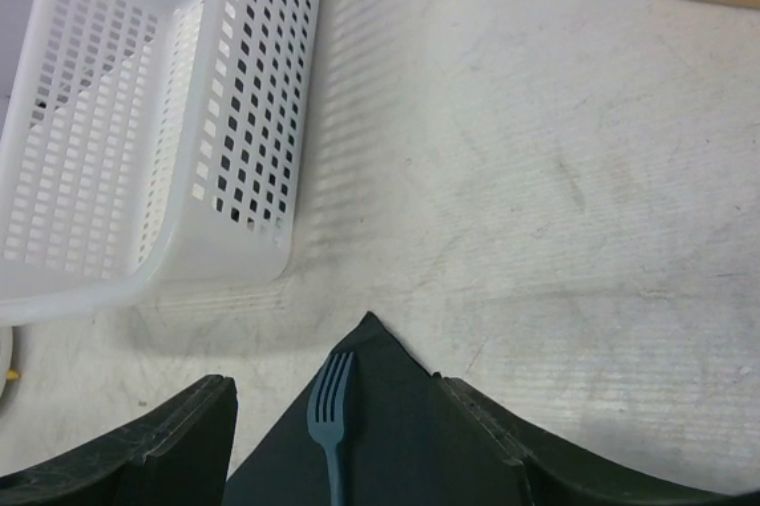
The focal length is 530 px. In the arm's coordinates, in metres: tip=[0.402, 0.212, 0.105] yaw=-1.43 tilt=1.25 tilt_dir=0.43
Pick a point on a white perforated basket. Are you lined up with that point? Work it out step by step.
White perforated basket: pixel (153, 137)
Going straight down, the gripper lands at: (480, 406)
Error right in the image ≈ -0.279 m
Error up in the image ≈ 0.250 m
Image right, in the arm's axes = (cos(yaw), sin(yaw)) = (cos(-1.43), sin(-1.43)) = (0.140, -0.990)
Image up, in the arm's axes = (-sin(yaw), cos(yaw)) = (0.990, 0.140)
Move = error right * image right + error up * image up = -0.279 * (0.140, -0.990) + 0.250 * (0.990, 0.140) = (0.208, 0.311) m
New position = tip + move = (0.402, 0.212) + (0.208, 0.311) = (0.610, 0.523) m
Length of the move = sqrt(0.208^2 + 0.311^2) = 0.374 m
Lined up (within 0.02 m)? 0.374 >= 0.02, so no
